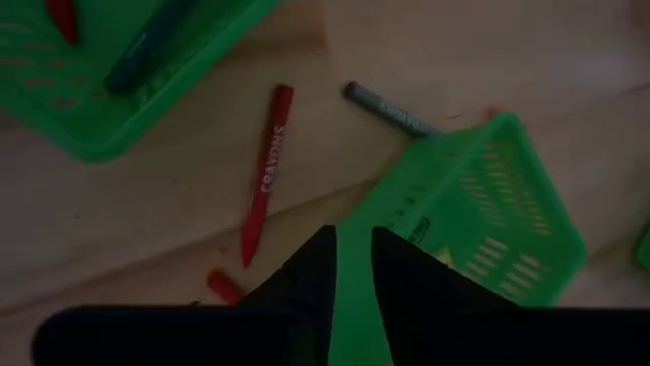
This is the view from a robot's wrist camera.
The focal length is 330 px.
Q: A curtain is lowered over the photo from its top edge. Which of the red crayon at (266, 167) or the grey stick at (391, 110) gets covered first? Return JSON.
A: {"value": "the grey stick"}
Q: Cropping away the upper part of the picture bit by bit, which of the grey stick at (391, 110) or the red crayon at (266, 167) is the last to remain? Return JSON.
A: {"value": "the red crayon"}
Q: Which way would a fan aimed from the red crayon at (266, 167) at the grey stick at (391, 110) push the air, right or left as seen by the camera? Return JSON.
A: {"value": "right"}
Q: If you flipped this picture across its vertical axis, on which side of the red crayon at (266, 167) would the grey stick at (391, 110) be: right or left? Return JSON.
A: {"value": "left"}
